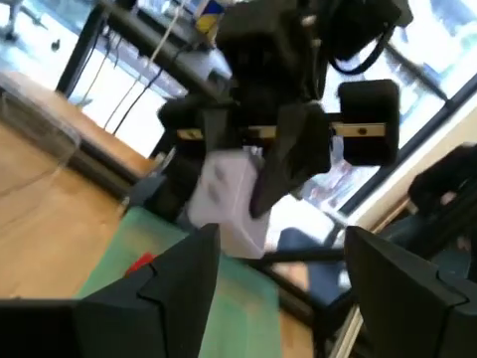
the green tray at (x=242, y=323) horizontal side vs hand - left
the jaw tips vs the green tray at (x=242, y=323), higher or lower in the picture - higher
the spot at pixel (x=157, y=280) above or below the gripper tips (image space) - below
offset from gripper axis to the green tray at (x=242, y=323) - left: 2.5 cm; down: 32.3 cm
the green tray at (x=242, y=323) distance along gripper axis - 29.9 cm
